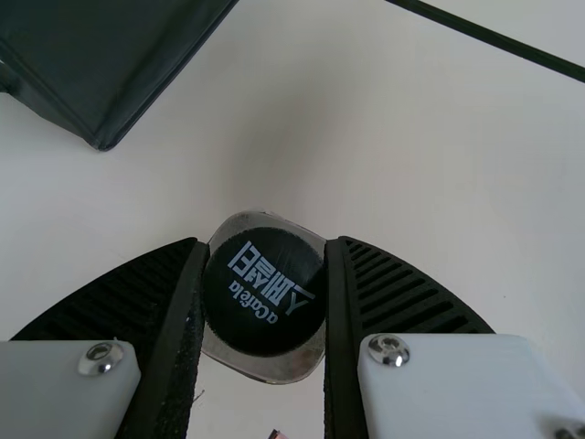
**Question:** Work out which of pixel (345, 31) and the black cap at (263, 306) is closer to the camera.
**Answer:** black cap at (263, 306)

